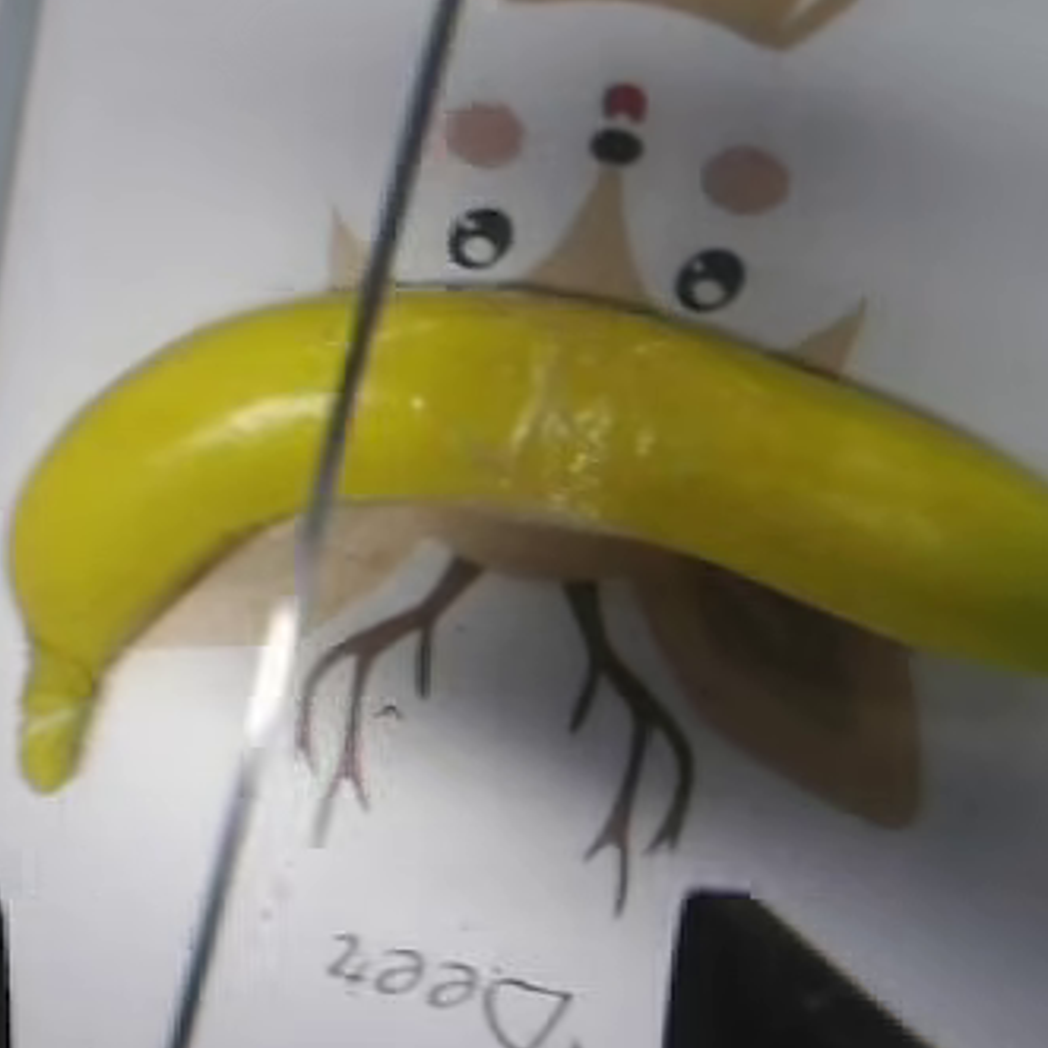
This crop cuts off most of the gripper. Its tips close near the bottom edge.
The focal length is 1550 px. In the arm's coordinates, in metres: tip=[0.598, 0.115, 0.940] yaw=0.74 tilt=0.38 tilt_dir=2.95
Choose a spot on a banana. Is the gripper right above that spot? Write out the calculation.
Banana: pixel (549, 473)
Spot straight below the gripper: (524, 739)
Gap right in the picture ≈ 0.006 m
Gap up in the picture ≈ 0.046 m
Picture right, in the arm's axes = (cos(yaw), sin(yaw)) = (cos(0.74), sin(0.74)) = (0.738, 0.674)
Picture up, in the arm's axes = (-sin(yaw), cos(yaw)) = (-0.674, 0.738)
Move = gap right × picture right + gap up × picture up = 0.006 × (0.738, 0.674) + 0.046 × (-0.674, 0.738) = (-0.027, 0.038) m
New position = tip + move = (0.598, 0.115) + (-0.027, 0.038) = (0.571, 0.153) m
Distance to move = √((-0.027)² + 0.038²) = 0.047 m
Lined up (within 0.02 m)? 0.047 ≥ 0.02, so no
